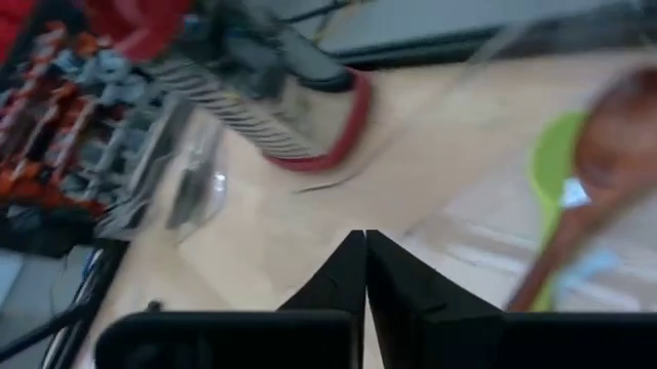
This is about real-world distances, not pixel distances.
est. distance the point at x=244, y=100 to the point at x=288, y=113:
4.2 cm
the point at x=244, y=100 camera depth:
27.1 cm
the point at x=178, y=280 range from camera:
48.4 cm
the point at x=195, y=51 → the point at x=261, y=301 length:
25.1 cm
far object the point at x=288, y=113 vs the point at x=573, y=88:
The point at x=288, y=113
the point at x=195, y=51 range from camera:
24.1 cm
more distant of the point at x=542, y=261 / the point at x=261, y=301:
The point at x=261, y=301
